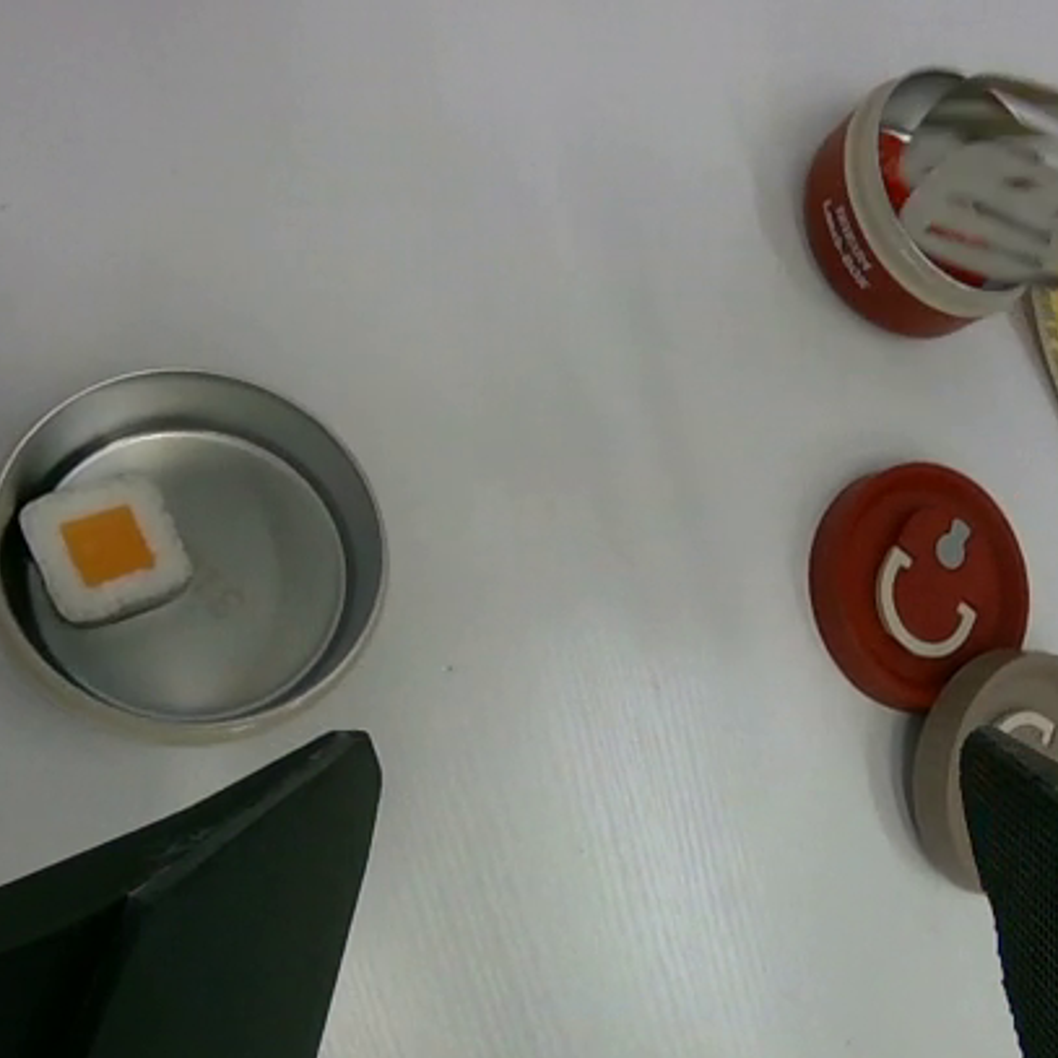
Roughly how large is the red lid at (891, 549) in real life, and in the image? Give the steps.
True size ≈ 10.0 cm
Opposite edges: (847, 486), (968, 658)
Size in pixels = √((968 - 847)² + (658 - 486)²) = 210 px
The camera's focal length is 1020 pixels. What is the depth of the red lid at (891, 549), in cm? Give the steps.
Depth = focal length × true size / size in pixels = 1020 × 10.0 / 210 = 48.6 cm
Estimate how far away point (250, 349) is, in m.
0.36
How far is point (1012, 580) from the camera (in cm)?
49.0
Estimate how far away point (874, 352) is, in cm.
49.2
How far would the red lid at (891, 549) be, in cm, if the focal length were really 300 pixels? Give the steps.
Depth = focal length × true size / size in pixels = 300 × 10.0 / 210 = 14.3 cm
